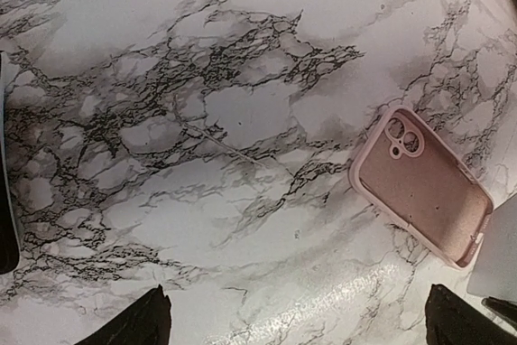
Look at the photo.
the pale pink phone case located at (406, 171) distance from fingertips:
162mm
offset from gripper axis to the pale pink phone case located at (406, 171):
86mm to the right; 21mm down
